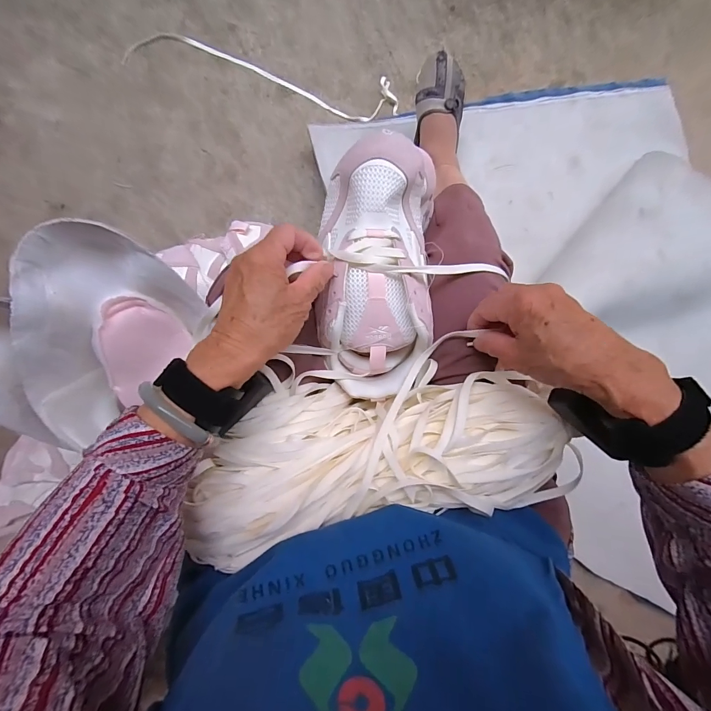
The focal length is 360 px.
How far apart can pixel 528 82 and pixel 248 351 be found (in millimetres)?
864

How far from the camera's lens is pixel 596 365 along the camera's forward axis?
22.9 centimetres

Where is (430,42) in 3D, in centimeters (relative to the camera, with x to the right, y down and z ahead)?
(15.7, -65.5, 74.8)

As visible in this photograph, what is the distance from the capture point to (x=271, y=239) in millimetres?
271

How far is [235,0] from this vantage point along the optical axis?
2.537 ft

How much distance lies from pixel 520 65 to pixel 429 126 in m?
0.33

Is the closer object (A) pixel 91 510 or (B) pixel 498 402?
(A) pixel 91 510

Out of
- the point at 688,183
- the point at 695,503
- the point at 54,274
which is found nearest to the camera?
the point at 695,503

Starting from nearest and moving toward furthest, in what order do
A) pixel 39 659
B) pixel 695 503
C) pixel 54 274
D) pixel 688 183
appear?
pixel 39 659, pixel 695 503, pixel 54 274, pixel 688 183

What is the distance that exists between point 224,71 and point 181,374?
32.17 inches

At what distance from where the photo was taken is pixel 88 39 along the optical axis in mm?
768

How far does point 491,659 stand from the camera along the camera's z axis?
19.8 cm

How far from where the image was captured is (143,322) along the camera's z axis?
352mm

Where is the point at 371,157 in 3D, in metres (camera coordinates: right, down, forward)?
(0.015, -0.173, 0.314)

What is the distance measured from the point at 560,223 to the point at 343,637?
77.4 centimetres

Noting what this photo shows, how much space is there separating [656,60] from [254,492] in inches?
44.08

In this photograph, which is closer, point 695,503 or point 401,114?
point 695,503

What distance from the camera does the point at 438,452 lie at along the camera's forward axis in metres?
0.30

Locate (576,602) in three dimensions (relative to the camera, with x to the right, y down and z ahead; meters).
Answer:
(0.160, 0.179, 0.255)

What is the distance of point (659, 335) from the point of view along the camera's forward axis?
73.6 cm

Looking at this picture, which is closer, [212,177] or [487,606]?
[487,606]

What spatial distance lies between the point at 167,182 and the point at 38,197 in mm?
263

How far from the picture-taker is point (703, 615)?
0.24m
